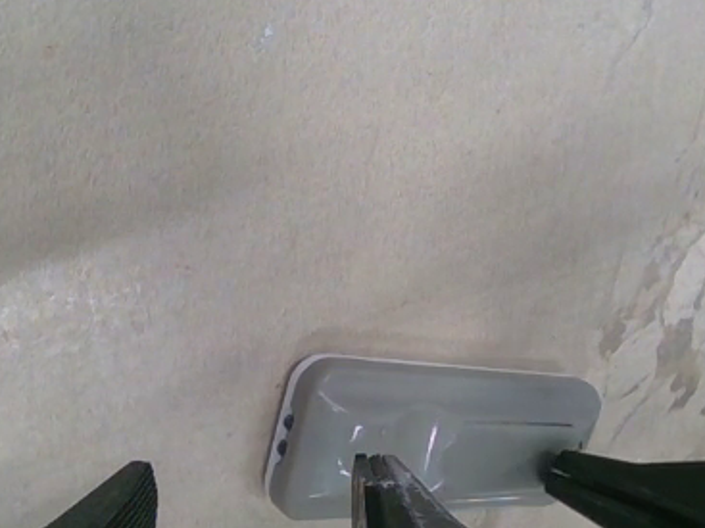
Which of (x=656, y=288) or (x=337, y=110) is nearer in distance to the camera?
(x=337, y=110)

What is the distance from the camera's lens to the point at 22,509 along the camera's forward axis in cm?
20.0

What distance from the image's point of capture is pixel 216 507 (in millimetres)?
235

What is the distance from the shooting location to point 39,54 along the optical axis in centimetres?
17.8

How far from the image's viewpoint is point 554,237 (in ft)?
0.96

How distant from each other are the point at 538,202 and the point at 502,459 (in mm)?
87

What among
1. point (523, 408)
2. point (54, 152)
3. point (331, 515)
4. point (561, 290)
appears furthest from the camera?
point (561, 290)

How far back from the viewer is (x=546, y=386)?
0.931 feet

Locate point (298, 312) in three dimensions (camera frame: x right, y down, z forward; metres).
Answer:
(-0.016, 0.014, 0.236)

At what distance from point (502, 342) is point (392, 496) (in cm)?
17.6

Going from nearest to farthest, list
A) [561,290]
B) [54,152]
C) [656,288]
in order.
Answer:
[54,152] < [561,290] < [656,288]

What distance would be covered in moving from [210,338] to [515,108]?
0.399ft

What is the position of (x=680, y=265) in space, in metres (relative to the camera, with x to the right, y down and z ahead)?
(0.134, 0.001, 0.344)

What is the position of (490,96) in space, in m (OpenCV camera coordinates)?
(0.042, -0.050, 0.259)

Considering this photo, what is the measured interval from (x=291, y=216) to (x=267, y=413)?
5.9 cm

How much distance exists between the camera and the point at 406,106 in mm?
240

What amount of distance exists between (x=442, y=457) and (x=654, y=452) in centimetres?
16.2

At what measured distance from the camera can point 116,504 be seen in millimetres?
115

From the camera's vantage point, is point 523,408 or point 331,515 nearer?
point 331,515

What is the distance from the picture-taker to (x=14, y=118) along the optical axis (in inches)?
7.01

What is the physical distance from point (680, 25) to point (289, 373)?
18.8 cm

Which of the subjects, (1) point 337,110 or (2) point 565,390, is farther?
(2) point 565,390

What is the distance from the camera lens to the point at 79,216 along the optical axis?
19.2 cm
